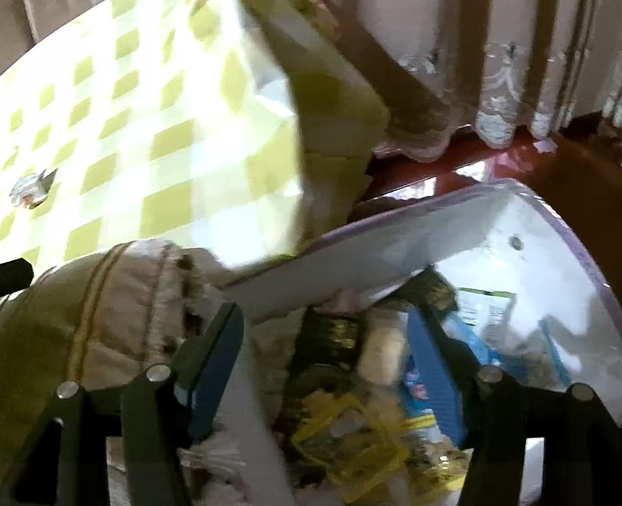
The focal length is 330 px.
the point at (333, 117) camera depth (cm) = 41.4
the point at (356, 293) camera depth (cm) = 34.8
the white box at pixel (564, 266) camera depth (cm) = 23.7
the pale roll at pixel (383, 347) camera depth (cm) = 28.5
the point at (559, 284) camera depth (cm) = 24.9
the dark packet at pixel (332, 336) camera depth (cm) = 29.7
